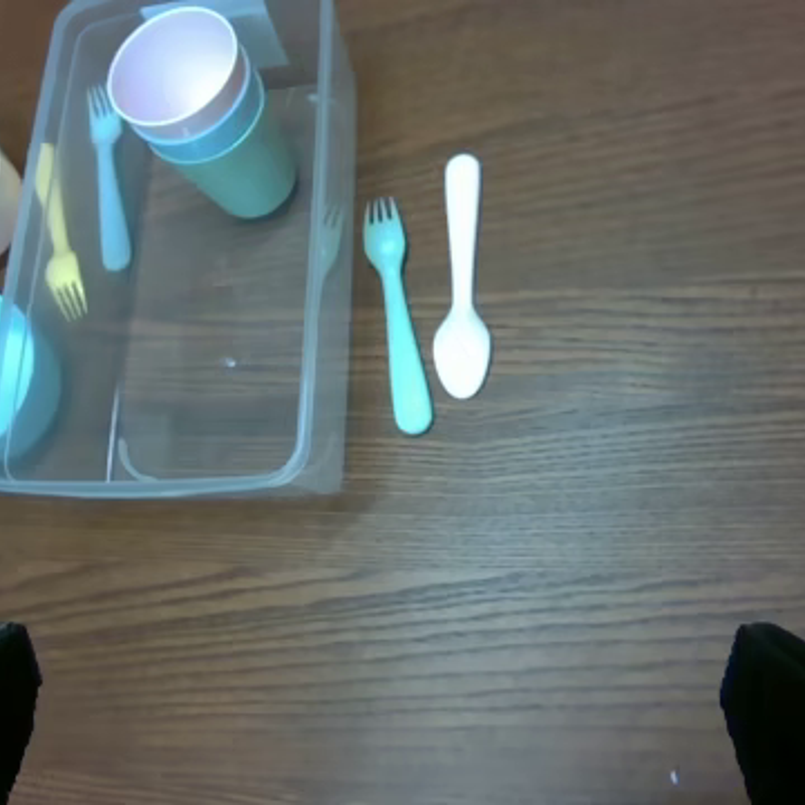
If arms enter from the left and right edges of the photo and the nearer arm always does the grasp, should the right arm take the pink cup?
=> no
For a grab at the centre of this view, which way should the robot correct to get the pink cup, left or right?
=> left
